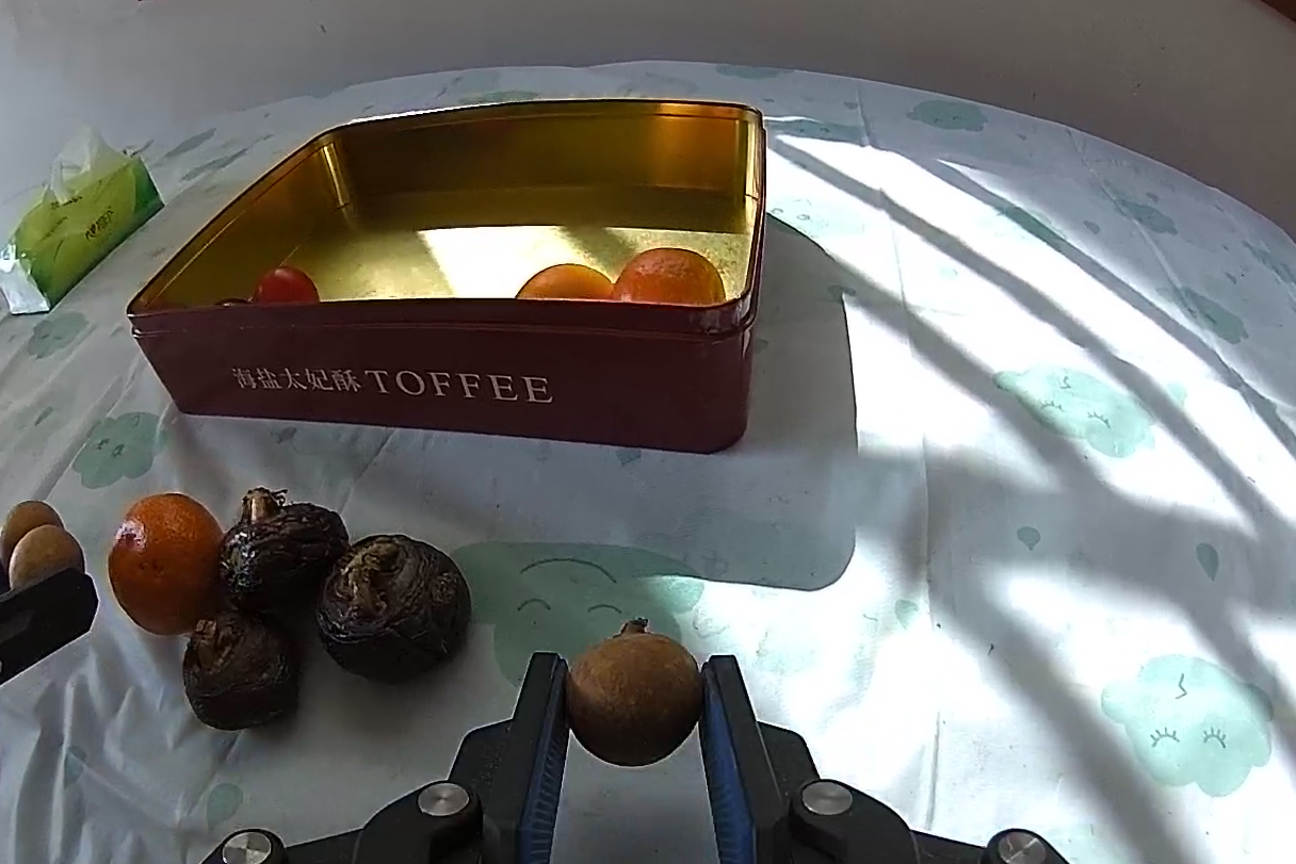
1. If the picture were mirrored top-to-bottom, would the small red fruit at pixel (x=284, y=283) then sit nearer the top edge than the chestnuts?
no
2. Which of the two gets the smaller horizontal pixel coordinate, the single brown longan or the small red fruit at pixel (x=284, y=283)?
the small red fruit
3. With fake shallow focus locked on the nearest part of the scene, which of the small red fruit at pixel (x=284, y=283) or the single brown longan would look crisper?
the single brown longan
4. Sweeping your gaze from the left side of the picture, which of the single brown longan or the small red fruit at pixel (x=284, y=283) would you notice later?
the single brown longan
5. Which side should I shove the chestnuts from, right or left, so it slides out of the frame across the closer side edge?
right
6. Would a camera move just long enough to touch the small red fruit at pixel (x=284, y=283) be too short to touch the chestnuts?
no
